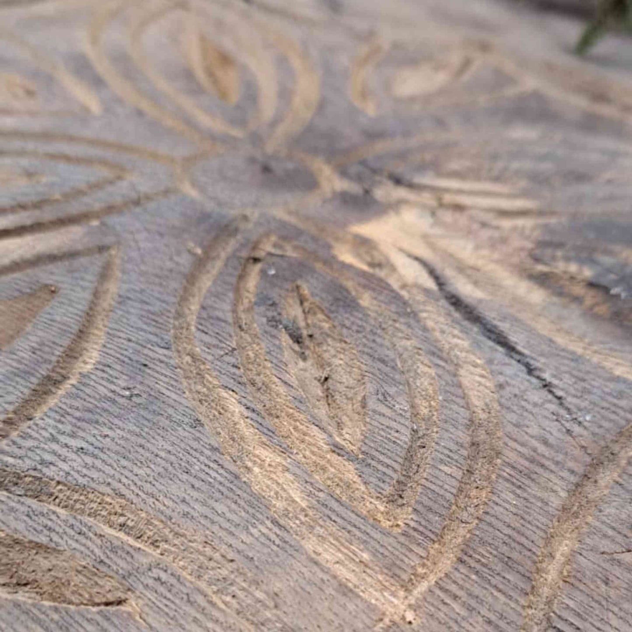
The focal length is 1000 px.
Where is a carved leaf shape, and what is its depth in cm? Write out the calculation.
Location: (325, 368)
Endpoints: (293, 288), (359, 452)
Size in the image = sqrt((359 - 293)**2 + (452 - 288)**2) = 177 px
Actual size ~ 5.0 cm
Distance = focal length * actual size / size in the image = 1000 * 5.0 / 177 = 28.2 cm
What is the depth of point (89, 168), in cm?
33.6
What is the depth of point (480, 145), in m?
0.38
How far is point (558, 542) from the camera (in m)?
0.25
